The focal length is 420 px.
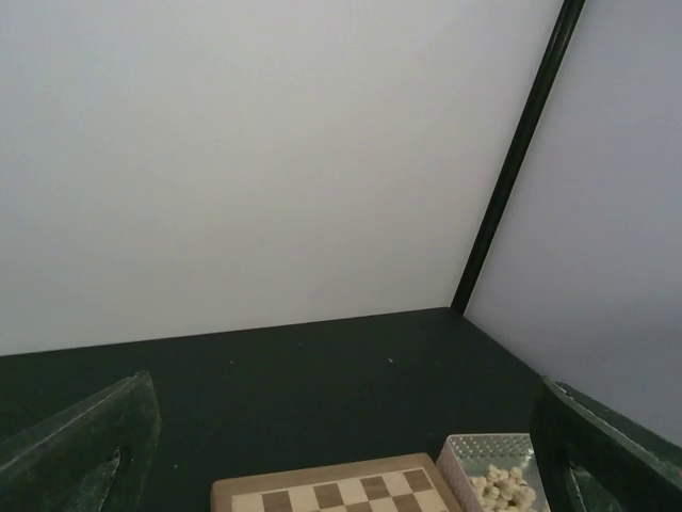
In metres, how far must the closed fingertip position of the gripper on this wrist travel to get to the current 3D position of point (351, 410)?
0.59

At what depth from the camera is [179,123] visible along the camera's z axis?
1.954ft

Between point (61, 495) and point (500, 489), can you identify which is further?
point (500, 489)

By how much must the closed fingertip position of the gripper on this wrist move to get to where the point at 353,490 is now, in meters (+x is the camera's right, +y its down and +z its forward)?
(0.012, 0.244, 0.402)

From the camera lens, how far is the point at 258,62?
0.61 m

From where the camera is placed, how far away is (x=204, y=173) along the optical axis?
2.117 feet

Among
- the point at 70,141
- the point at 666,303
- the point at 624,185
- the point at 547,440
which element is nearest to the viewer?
the point at 547,440

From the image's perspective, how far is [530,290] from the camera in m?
0.94

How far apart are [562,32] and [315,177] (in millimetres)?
600

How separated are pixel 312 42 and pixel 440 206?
45.1cm

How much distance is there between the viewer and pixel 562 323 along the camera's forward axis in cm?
87.8

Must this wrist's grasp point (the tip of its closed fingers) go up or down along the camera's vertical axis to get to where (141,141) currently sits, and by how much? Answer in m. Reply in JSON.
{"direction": "up", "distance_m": 0.198}

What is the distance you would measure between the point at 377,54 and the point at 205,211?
0.39 meters

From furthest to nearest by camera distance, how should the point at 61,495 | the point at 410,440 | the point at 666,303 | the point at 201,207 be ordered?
the point at 666,303
the point at 201,207
the point at 410,440
the point at 61,495

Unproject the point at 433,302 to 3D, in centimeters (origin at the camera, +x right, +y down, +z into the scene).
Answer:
(23.2, 11.1, 107.3)

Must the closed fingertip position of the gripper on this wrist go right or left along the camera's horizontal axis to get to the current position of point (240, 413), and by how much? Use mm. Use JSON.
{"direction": "left", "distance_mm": 148}

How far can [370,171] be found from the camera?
2.615 feet

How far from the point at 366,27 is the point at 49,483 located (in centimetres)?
73.3

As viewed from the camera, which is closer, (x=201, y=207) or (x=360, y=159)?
(x=201, y=207)

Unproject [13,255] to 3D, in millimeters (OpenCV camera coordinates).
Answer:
(-452, -5, 566)

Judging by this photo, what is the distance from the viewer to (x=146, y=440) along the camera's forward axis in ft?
0.30

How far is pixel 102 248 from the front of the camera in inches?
24.42

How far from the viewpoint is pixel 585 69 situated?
0.83 meters

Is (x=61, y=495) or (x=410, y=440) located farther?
(x=410, y=440)

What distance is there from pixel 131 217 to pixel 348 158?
37.6 cm

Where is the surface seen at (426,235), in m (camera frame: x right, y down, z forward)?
(0.191, -0.054, 0.952)

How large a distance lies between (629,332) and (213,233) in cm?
77.4
